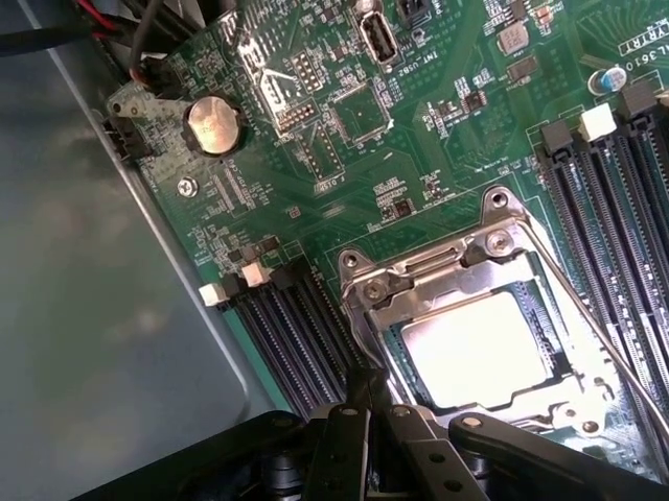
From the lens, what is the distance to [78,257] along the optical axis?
0.421ft

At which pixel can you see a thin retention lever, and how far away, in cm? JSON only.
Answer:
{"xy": [585, 313], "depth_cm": 11.7}

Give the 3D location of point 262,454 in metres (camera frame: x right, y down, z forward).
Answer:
(-0.016, 0.045, 0.093)

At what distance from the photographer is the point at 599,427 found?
0.499 feet

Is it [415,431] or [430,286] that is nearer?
[415,431]

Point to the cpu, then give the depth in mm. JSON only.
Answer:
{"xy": [475, 350], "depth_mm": 147}

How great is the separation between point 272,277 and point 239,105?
6.3cm

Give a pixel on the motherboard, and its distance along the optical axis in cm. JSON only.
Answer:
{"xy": [346, 157], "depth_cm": 14.4}

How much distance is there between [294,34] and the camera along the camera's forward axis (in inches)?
5.35

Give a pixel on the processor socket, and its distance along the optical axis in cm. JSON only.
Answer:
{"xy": [491, 313], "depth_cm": 14.2}

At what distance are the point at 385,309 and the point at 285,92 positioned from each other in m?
0.085

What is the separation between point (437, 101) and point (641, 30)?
5.8 centimetres

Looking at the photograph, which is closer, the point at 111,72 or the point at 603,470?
the point at 603,470

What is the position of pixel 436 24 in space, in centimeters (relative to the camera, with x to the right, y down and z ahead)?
(3.2, -7.1, 12.6)

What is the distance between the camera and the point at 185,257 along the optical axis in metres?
0.171

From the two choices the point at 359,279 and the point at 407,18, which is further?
the point at 359,279

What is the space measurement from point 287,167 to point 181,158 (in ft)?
0.143

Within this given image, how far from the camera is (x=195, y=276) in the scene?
172 mm

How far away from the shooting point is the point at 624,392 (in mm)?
146

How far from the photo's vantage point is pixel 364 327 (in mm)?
160

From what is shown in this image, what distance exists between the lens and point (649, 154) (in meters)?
0.121
